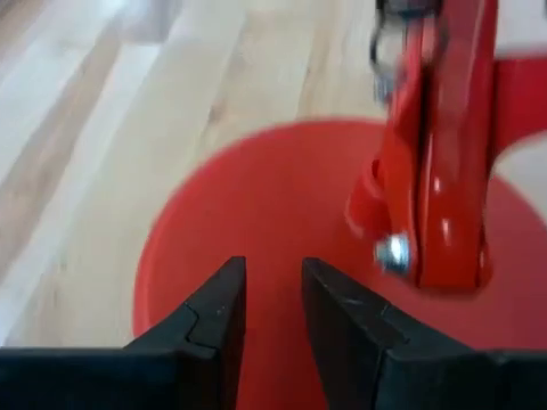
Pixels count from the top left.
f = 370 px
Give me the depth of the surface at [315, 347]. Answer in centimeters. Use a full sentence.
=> The surface at [315, 347] has a depth from the camera of 9.1 cm.
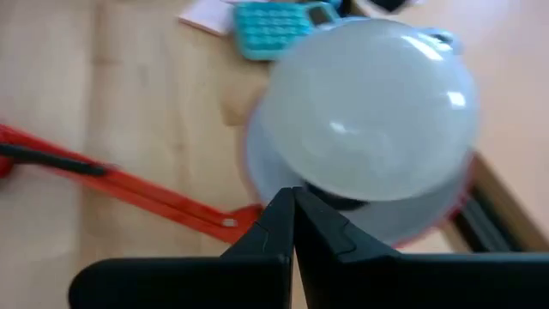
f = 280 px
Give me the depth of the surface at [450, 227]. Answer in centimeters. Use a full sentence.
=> The surface at [450, 227] has a depth from the camera of 27.4 cm.
